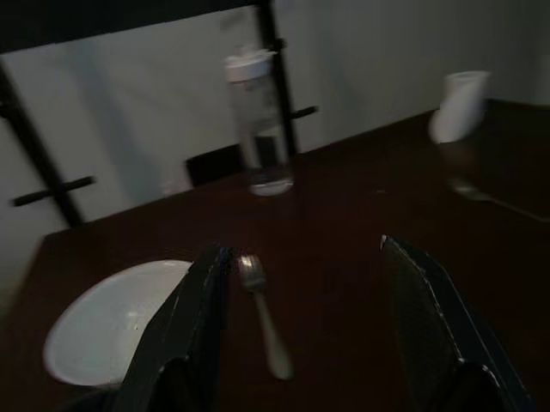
Depth of the spot at pixel 77,312 from the viewer? Answer in centimetres.
Answer:
~34.5 centimetres
Of the two, the spot at pixel 252,59 and the spot at pixel 216,338, which is closest to the camera?
Answer:
the spot at pixel 216,338
In terms of distance from the camera, does the spot at pixel 258,332 exceed the spot at pixel 437,303? (yes/no)
Answer:
yes
Straight-line distance, the spot at pixel 174,374 to the spot at pixel 437,303? Answer in centimetres.
Answer:
~5.7 centimetres
How far from the camera would you say the spot at pixel 491,336 is? Answer in centimetres.
Answer:
~7.0 centimetres
Estimate the camera's range to the spot at pixel 174,374. Answer in centimetres.
Answer:
~6.5 centimetres
